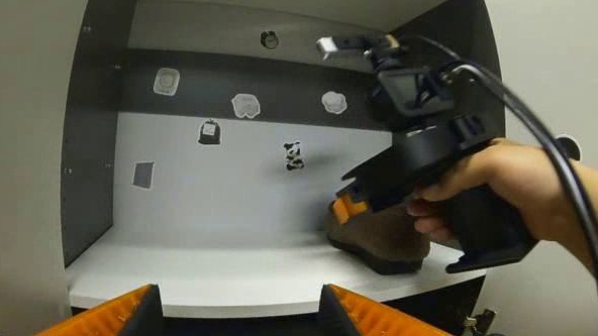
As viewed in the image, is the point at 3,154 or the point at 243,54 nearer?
the point at 3,154

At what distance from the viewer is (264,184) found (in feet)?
1.72

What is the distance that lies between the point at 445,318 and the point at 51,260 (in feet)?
1.57

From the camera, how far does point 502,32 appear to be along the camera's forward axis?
1.051 feet

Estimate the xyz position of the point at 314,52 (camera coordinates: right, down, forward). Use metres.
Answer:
(0.033, -0.228, 0.537)

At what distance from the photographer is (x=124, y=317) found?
0.11 meters

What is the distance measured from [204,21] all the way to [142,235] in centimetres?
40.4

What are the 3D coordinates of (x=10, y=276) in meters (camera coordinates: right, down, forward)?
(-0.150, 0.073, 0.112)

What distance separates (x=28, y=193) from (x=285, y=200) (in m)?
0.42

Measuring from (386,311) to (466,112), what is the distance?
15.11 inches

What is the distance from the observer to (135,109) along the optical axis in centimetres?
44.4

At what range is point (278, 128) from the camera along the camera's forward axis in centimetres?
52.1

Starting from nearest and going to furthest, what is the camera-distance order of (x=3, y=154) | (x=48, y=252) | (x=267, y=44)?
(x=3, y=154)
(x=48, y=252)
(x=267, y=44)

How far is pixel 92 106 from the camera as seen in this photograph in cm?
30.2

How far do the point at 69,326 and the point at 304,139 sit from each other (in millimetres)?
478

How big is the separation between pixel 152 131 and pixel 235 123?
0.13 meters

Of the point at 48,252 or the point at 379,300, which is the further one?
the point at 379,300

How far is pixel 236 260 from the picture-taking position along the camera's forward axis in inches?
14.54

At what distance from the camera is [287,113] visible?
52.5 cm

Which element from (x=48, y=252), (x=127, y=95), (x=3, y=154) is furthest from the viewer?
(x=127, y=95)

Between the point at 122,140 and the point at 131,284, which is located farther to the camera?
the point at 122,140

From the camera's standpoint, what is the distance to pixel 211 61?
0.48 meters

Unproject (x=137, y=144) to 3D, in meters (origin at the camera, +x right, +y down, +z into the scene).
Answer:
(-0.247, -0.039, 0.452)
